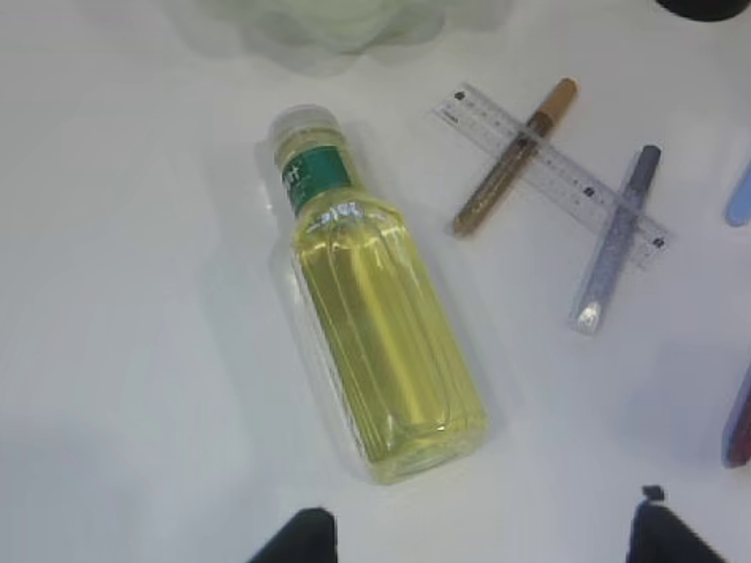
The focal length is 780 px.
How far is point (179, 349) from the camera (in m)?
0.41
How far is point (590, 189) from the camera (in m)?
0.46
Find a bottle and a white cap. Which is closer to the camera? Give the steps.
Bottle: pixel (401, 379), depth ≈ 35.6 cm
White cap: pixel (303, 118), depth ≈ 41.7 cm
Depths: 35.6 < 41.7
Answer: bottle
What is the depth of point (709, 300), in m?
0.45
